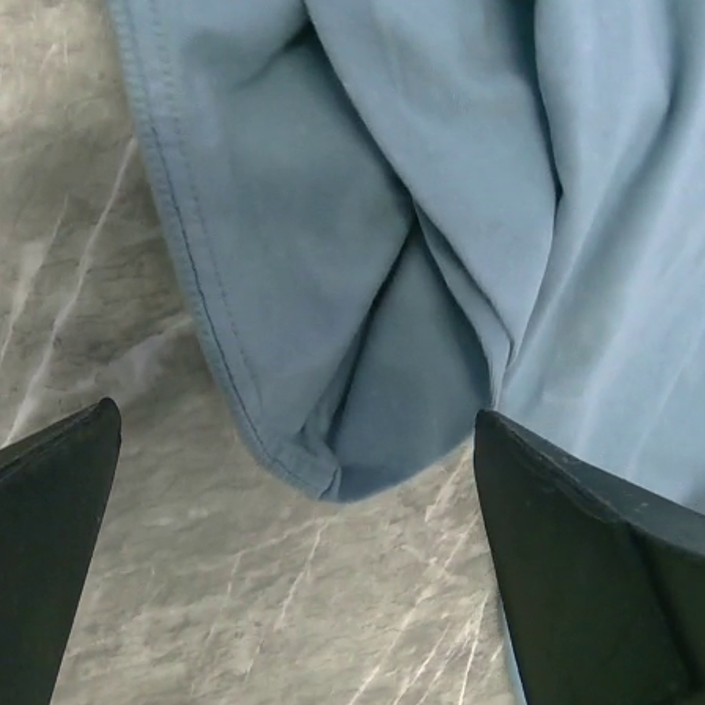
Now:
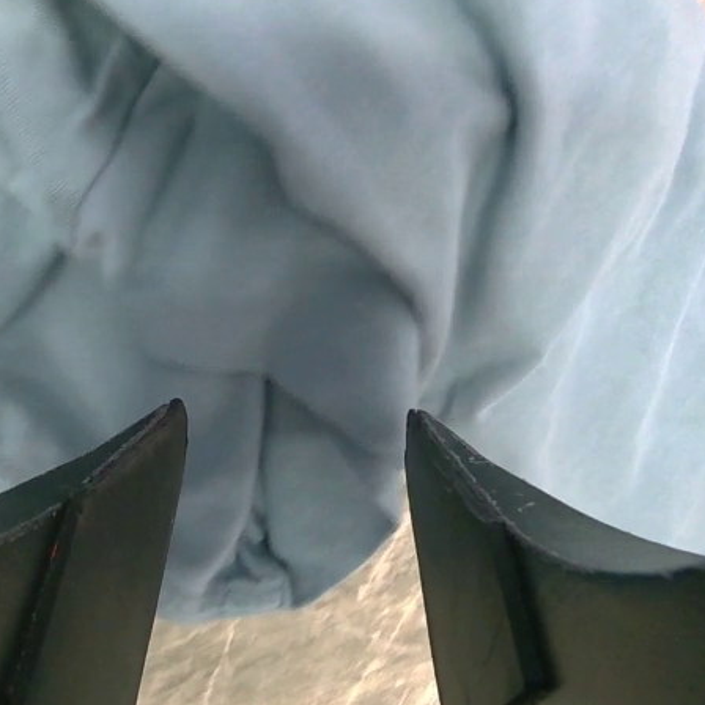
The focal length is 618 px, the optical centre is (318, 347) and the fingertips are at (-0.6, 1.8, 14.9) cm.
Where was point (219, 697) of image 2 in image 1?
[296, 607]
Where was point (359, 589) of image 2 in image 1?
[427, 509]
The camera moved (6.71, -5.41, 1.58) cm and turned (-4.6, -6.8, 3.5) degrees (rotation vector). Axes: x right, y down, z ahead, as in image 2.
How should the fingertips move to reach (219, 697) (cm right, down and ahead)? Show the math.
In image 1: (296, 607)
Lens distortion: small
With the camera's turn undone = (296, 607) rotated by (4.6, 6.8, -3.5) degrees = (383, 550)
Disparity in x = 383 - 219 = 164 px
Pixels from centre = 383 - 318 = 65 px
Depth = (focal length · move right - pixels from centre · move ahead) / disparity = (618 · 6.71 - 65 · 1.58) / 164 = (4146.78 - 102.7) / 164 = 4044.08 / 164 = 24.7 cm
Right of the camera ≈ -4.0 cm
Down from the camera ≈ 14.2 cm
Offset = (right, down, depth) - fingertips = (-4.0, 14.2, 24.7) - (-0.6, 1.8, 14.9) = (-3.4, 12.4, 9.8) cm
Would closing now pinch that exact spot? no
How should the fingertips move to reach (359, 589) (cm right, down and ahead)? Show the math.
In image 1: (427, 509)
Lens distortion: small
With the camera's turn undone = (427, 509) rotated by (4.6, 6.8, -3.5) degrees = (510, 452)
Disparity in x = 510 - 359 = 151 px
Pixels from centre = 510 - 318 = 192 px
Depth = (focal length · move right - pixels from centre · move ahead) / disparity = (618 · 6.71 - 192 · 1.58) / 151 = (4146.78 - 303.36) / 151 = 3843.42 / 151 = 25.5 cm
Right of the camera = (x - centre x) · depth / focal length = (359 - 318) · 25.5 / 618 = 1.7 cm
Down from the camera = (y - centre y) · depth / focal length = (589 - 347) · 25.5 / 618 = 10.0 cm
Offset = (right, down, depth) - fingertips = (1.7, 10.0, 25.5) - (-0.6, 1.8, 14.9) = (2.3, 8.2, 10.6) cm
Would closing now pinch that exact spot? no
